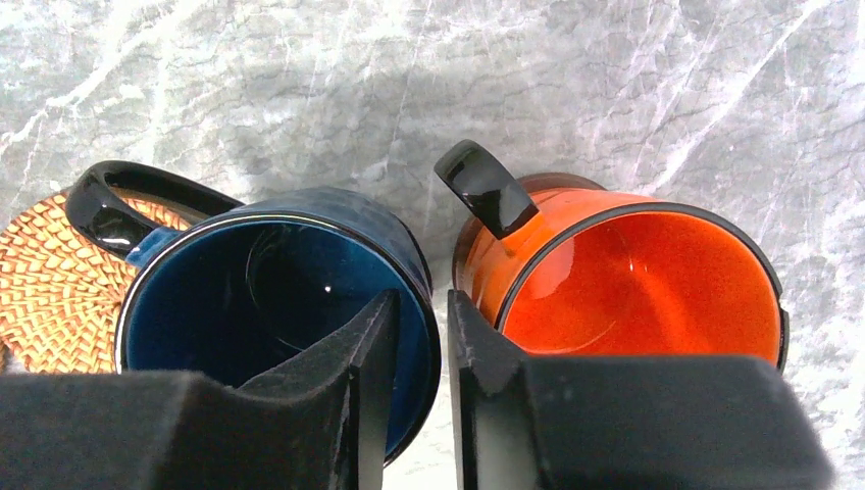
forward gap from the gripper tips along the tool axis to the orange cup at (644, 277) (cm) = 3
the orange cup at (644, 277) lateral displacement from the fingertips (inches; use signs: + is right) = 4
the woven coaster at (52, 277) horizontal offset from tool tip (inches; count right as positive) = -7
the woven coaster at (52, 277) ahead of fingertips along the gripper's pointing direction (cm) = 3
